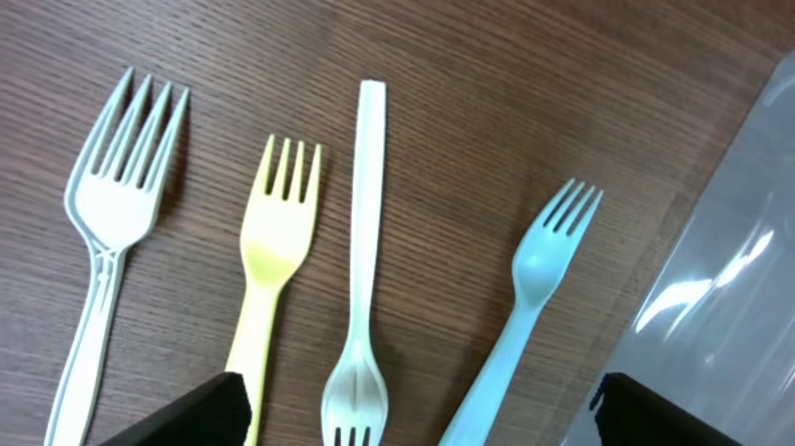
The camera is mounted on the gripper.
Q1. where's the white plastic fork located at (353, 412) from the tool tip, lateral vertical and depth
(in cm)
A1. Left by 3.0 centimetres, then down by 7.2 centimetres, then forward by 6.0 centimetres.

